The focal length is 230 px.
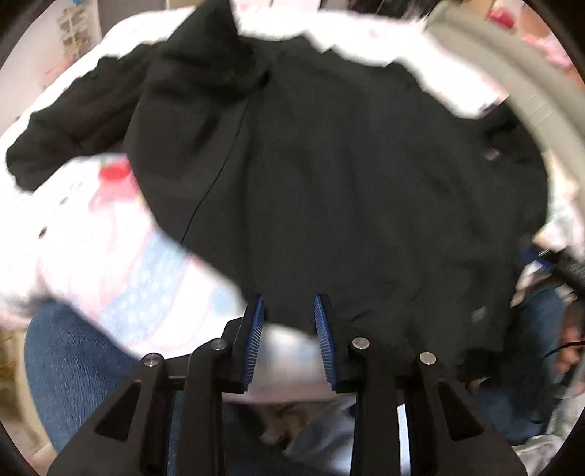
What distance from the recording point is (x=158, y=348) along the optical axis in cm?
14.7

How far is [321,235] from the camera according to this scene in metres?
0.160

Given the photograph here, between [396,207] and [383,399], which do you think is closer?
[383,399]

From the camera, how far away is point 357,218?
0.540ft

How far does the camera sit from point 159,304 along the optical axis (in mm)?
162

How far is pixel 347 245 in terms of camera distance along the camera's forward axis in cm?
15.9

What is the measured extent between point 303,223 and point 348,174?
0.056 metres

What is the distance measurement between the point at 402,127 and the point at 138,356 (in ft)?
0.993

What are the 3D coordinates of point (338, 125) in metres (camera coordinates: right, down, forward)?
(0.044, -0.103, 0.174)

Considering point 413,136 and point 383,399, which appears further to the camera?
point 413,136

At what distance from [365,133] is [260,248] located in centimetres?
13.1

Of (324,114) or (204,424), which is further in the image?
(324,114)

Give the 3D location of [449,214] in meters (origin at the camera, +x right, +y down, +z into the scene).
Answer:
(0.142, -0.026, 0.159)

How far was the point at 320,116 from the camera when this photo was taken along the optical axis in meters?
0.177

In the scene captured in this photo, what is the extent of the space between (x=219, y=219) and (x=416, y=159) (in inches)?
6.74

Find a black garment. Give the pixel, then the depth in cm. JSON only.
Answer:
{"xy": [347, 183], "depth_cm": 17.0}

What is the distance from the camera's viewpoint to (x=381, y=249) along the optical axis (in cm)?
15.8

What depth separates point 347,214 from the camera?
0.165 meters

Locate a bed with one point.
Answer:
(91, 227)
